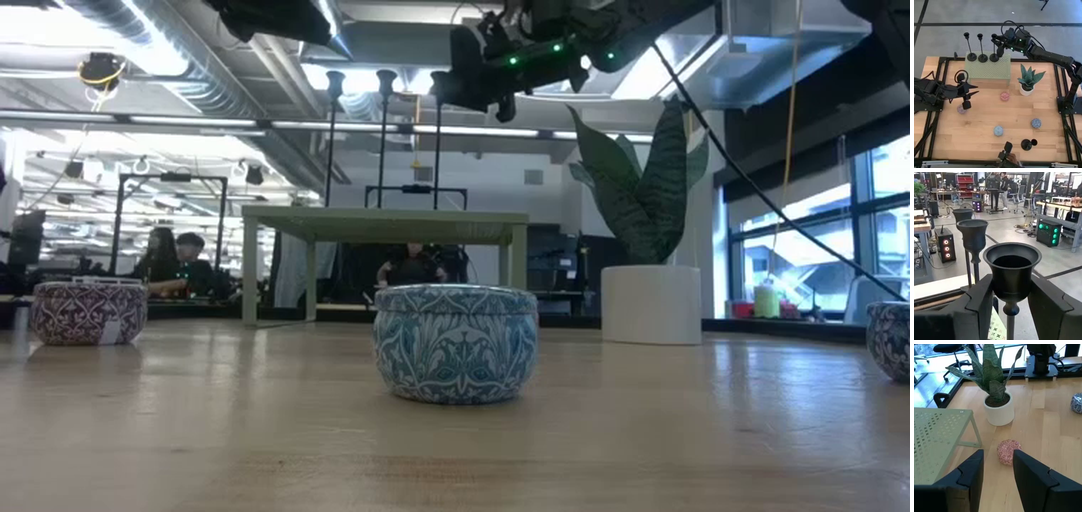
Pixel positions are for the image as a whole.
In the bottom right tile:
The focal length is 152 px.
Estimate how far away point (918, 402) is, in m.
2.459
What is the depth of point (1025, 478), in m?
0.081
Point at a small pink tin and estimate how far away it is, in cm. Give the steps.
Pixel: (1008, 451)
Edge pixels: (1000, 462), (1013, 440)
Apparent span = sqrt((1013 - 1000)^2 + (462 - 440)^2) = 26 px
Actual span: about 6.6 cm
Depth = focal length * actual span / apparent span = 152 * 6.6 / 26 = 38.6 cm
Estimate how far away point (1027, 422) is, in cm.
48.3
